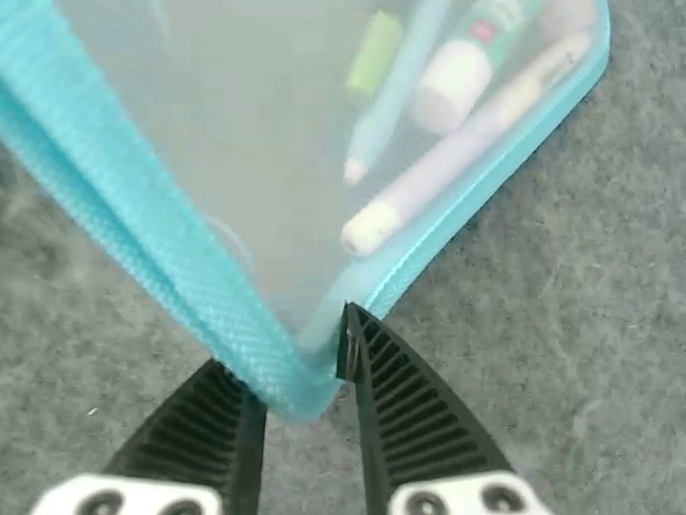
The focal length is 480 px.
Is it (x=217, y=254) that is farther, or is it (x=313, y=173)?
(x=313, y=173)

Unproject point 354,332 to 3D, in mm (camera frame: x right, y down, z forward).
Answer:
(0, 19, 121)

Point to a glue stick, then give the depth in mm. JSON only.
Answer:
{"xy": [456, 81], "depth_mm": 175}

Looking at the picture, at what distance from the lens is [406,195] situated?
17.0 centimetres

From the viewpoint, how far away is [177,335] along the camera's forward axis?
16.8 cm

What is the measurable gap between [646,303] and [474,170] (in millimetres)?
111

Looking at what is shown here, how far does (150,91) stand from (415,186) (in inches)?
3.62

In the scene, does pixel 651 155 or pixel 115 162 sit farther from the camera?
pixel 651 155

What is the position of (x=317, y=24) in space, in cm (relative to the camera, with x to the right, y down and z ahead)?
(-1.2, -8.1, 16.7)

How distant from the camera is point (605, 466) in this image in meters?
0.215

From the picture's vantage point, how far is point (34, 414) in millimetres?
158

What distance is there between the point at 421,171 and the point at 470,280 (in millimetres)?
52

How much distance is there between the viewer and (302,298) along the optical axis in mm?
167

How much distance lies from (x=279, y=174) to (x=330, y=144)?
21mm

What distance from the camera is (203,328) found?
94 millimetres

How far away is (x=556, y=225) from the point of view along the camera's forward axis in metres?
0.205

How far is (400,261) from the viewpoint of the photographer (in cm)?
16.4

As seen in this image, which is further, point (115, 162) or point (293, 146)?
point (293, 146)
